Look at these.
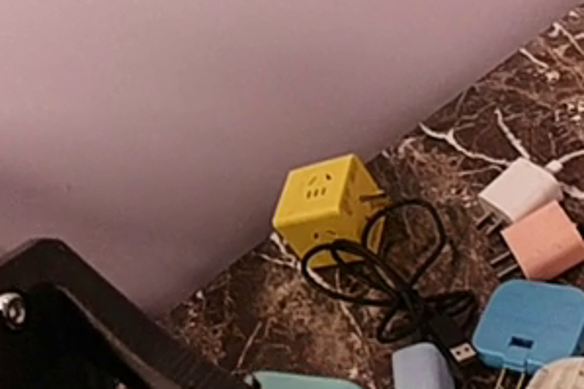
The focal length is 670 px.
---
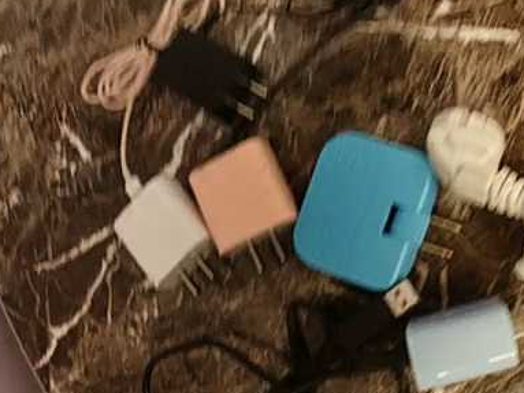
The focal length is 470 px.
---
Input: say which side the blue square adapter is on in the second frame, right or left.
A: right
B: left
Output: A: right
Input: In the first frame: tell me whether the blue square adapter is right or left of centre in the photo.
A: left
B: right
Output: B: right
